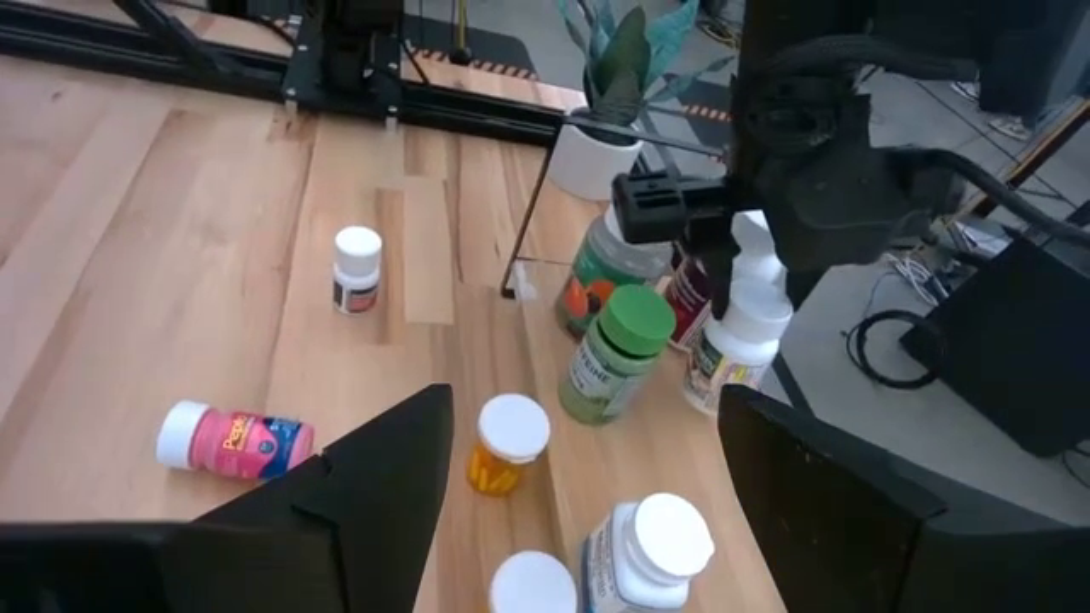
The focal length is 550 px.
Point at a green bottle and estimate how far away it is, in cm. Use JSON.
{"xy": [631, 331], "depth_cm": 32.1}
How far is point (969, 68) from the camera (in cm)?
20.3
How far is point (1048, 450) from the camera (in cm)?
176.9
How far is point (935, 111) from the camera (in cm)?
388.7
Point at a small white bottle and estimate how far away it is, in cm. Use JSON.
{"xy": [358, 263], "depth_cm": 40.5}
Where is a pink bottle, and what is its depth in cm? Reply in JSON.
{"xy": [247, 445], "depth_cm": 31.5}
